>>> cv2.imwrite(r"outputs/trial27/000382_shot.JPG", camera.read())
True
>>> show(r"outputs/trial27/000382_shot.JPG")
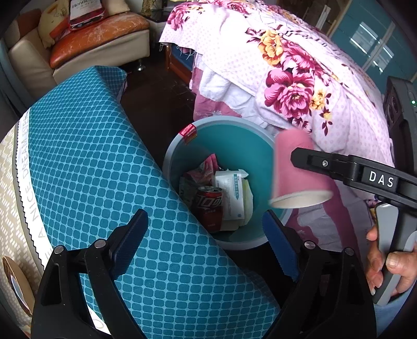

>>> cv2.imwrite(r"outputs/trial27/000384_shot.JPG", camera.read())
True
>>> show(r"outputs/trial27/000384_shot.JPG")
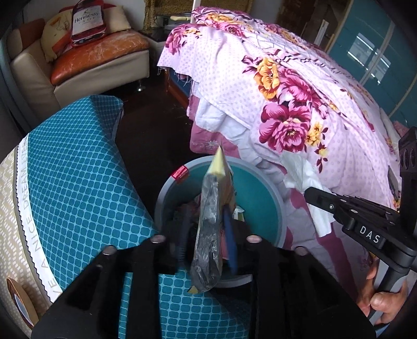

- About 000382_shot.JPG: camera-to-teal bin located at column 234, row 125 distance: 299 mm
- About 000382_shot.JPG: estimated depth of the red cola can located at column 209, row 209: 319 mm
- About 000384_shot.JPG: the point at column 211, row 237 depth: 101 mm
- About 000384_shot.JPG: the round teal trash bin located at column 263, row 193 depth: 309 mm
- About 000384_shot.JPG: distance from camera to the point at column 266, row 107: 285 mm
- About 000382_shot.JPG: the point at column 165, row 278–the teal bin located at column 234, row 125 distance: 275 mm
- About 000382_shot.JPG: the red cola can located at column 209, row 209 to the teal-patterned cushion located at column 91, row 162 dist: 234 mm
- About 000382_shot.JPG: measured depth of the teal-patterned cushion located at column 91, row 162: 166 mm
